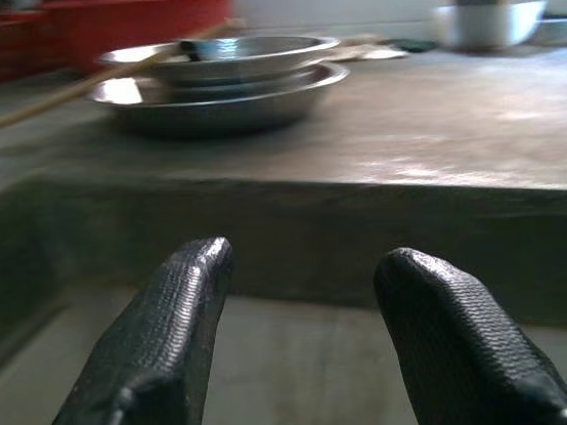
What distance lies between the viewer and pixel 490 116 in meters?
0.289

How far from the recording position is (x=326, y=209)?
8.04 inches

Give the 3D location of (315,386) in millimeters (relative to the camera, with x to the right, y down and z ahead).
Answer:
(24, 129, 304)

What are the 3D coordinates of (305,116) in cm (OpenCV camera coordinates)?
(1.6, -7.1, 30.9)

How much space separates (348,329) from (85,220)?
174mm

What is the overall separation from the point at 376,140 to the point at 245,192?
9.3 cm

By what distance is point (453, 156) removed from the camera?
22.2 centimetres

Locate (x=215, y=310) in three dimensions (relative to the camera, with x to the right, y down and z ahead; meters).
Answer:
(-0.014, 0.020, 0.083)

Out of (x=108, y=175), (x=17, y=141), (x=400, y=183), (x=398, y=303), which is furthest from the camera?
(x=17, y=141)

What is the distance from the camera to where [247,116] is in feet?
0.833

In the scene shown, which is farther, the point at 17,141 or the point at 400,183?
the point at 17,141

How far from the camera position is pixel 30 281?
0.230 m

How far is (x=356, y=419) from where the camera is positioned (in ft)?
1.036

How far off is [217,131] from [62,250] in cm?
11.9

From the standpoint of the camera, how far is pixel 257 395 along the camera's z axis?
320 millimetres

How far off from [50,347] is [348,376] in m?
0.196

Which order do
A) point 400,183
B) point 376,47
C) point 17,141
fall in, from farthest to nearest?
1. point 376,47
2. point 17,141
3. point 400,183

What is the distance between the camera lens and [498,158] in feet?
0.713

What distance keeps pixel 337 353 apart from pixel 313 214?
12.4 centimetres

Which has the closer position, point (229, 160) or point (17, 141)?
point (229, 160)

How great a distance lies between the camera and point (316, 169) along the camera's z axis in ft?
0.701

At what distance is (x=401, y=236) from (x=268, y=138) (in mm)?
108

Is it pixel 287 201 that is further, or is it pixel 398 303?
pixel 287 201
